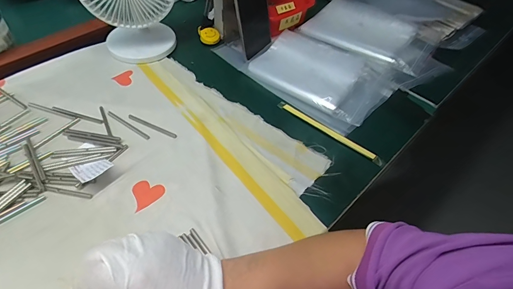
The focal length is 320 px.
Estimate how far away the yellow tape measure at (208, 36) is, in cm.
68.8
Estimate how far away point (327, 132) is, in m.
0.539
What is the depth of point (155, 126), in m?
0.519
